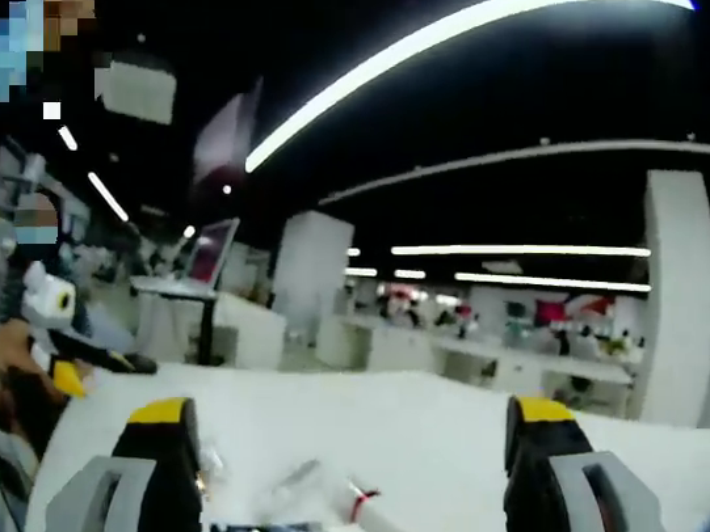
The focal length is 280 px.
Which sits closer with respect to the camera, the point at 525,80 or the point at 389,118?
the point at 525,80

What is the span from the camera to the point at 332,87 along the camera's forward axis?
1932mm

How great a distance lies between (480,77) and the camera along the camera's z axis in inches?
67.99

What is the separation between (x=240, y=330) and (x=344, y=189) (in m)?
2.900

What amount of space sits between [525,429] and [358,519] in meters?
0.266

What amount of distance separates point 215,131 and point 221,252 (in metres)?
0.515

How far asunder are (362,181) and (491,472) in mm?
3992

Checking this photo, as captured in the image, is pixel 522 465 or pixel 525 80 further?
pixel 525 80

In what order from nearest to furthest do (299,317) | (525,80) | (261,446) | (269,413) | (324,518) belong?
1. (324,518)
2. (261,446)
3. (269,413)
4. (525,80)
5. (299,317)

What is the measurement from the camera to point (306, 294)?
14.888 ft

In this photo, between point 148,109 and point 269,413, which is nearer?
point 269,413

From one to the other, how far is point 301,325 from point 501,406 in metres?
3.923

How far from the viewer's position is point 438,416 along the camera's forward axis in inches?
23.75

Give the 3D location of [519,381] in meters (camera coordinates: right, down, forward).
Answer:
(1.341, 0.923, 1.843)

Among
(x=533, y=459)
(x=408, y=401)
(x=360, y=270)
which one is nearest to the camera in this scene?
(x=533, y=459)

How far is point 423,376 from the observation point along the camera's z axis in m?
1.066

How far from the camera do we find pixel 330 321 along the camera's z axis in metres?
4.009

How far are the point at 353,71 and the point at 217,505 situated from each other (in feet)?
7.512

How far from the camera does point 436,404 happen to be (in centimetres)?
70.2

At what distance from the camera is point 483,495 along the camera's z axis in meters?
0.255

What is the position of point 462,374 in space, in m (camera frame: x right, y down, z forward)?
(1.221, 1.208, 2.817)

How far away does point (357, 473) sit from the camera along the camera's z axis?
0.312 m

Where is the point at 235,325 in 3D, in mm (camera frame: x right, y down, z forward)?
(-934, 457, 2006)
